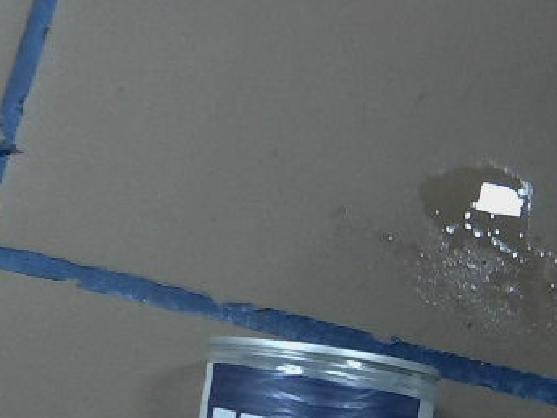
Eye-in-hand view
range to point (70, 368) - 0.281 m
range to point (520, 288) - 0.306 m
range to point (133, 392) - 0.281 m
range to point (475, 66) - 0.328 m
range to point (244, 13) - 0.325 m
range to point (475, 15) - 0.334 m
